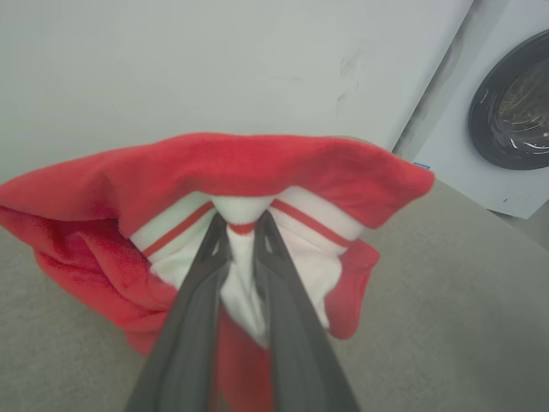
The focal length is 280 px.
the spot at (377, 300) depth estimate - 28 cm
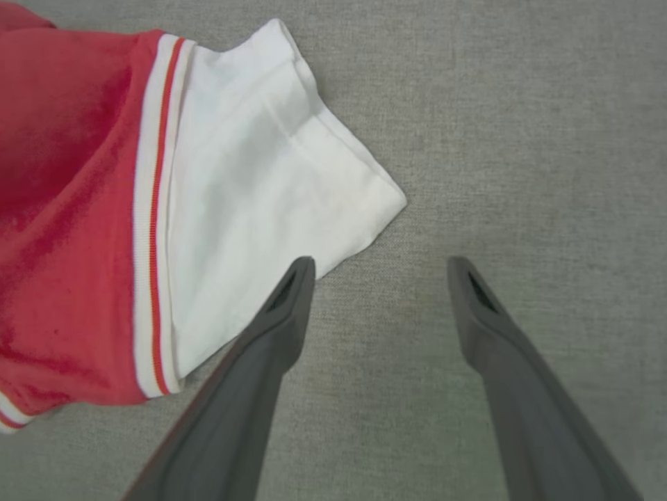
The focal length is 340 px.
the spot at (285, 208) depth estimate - 16 cm
